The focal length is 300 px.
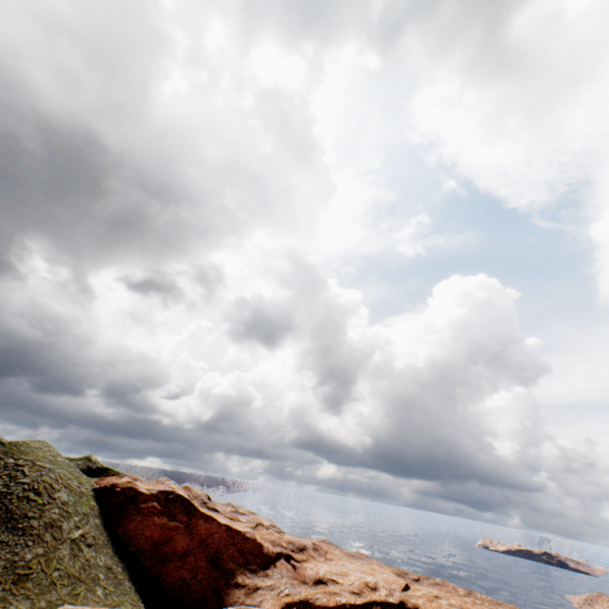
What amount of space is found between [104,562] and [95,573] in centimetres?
189

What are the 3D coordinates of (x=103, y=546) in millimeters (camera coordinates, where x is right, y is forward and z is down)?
(-20468, 30969, 24630)

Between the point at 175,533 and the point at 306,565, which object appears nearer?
the point at 175,533

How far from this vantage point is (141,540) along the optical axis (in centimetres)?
3466

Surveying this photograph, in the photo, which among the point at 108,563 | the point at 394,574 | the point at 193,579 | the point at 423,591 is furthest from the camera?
the point at 394,574

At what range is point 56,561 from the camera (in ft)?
84.4

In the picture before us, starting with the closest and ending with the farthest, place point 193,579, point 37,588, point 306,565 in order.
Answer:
1. point 37,588
2. point 193,579
3. point 306,565

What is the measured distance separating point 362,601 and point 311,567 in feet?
34.1

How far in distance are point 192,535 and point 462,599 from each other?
48.1m

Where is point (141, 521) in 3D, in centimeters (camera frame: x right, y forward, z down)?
(-1916, 3575, 2553)

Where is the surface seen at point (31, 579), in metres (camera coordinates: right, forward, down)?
(-21.12, 23.59, 21.34)

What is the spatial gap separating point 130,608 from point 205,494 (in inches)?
1177

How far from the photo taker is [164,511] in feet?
123

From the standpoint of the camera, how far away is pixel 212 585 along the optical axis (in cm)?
3356

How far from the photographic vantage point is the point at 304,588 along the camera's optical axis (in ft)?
125

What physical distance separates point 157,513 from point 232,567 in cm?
1141

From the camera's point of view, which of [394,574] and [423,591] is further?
[394,574]

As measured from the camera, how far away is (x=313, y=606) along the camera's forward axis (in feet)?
113

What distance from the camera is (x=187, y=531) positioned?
3672 cm

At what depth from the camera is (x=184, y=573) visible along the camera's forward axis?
1330 inches

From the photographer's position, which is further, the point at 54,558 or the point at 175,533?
the point at 175,533

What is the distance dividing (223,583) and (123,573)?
10.9 meters

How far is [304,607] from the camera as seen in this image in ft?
112
